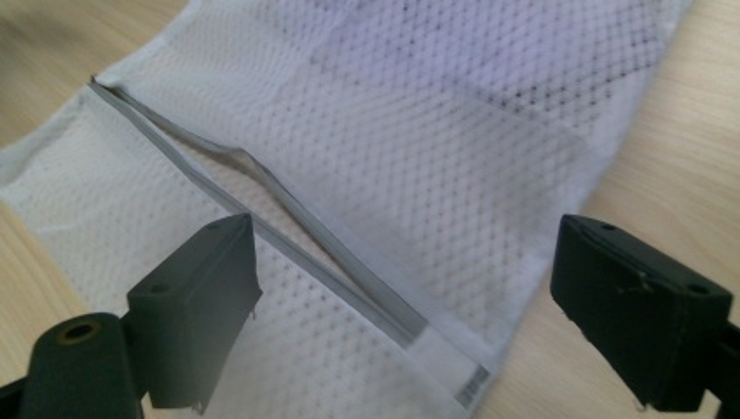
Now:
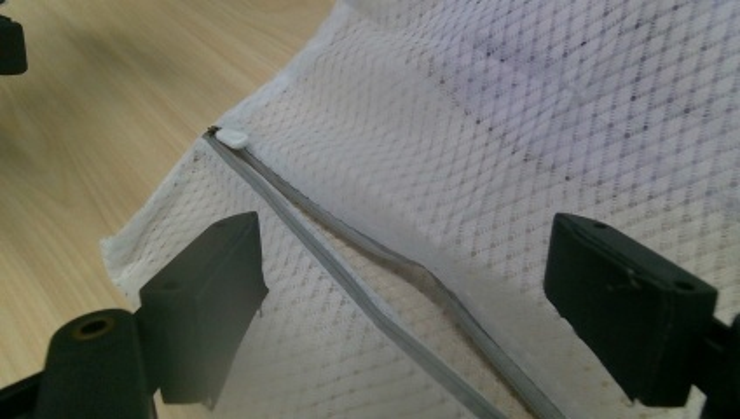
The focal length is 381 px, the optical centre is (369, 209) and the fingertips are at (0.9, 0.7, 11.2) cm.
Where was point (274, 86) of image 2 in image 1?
[152, 46]
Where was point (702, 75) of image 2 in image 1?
[445, 1]
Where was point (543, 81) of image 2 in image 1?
[325, 7]
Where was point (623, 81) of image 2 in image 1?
[386, 4]
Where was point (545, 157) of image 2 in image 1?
[328, 60]
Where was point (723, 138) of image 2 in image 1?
[461, 42]
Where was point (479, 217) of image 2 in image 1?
[275, 104]
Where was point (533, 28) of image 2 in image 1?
out of view
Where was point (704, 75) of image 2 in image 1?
[446, 1]
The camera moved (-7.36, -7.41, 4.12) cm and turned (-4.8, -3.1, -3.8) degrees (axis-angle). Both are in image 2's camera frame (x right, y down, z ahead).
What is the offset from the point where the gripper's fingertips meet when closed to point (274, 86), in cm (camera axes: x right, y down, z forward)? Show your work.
Same point in image 1: (152, 46)
Lens distortion: small
Without the rotation = (152, 46) rotated by (4.8, 3.1, 3.8) degrees = (183, -2)
Disparity in x = 183 - 274 = -91 px
Pixels from centre = 183 - 369 = -186 px
Depth = (focal length * move right - pixels from centre * move ahead) / disparity = (381 * (-7.36) - (-186) * 4.12) / (-91) = (-2804.16 - (-766.32)) / (-91) = -2037.84 / (-91) = 22.4 cm
Right of the camera = (x - centre x) * depth / focal length = (274 - 369) * 22.4 / 381 = -5.6 cm
Down from the camera = (y - centre y) * depth / focal length = (86 - 209) * 22.4 / 381 = -7.2 cm
Offset = (right, down, depth) - fingertips = (-5.6, -7.2, 22.4) - (0.9, 0.7, 11.2) = (-6.5, -7.9, 11.2) cm
Would closing now pinch that exact spot? no
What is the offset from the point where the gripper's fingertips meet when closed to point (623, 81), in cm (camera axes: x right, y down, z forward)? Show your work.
Same point in image 1: (386, 4)
Lens distortion: small
Without the rotation = (386, 4) rotated by (4.8, 3.1, 3.8) degrees = (424, -38)
Disparity in x = 424 - 623 = -199 px
Pixels from centre = 424 - 369 = 55 px
Depth = (focal length * move right - pixels from centre * move ahead) / disparity = (381 * (-7.36) - 55 * 4.12) / (-199) = (-2804.16 - 226.6) / (-199) = -3030.76 / (-199) = 15.2 cm
Right of the camera ≈ 10.3 cm
Down from the camera ≈ -5.2 cm
Offset = (right, down, depth) - fingertips = (10.3, -5.2, 15.2) - (0.9, 0.7, 11.2) = (9.4, -5.9, 4.0) cm
Would closing now pinch that exact spot? no
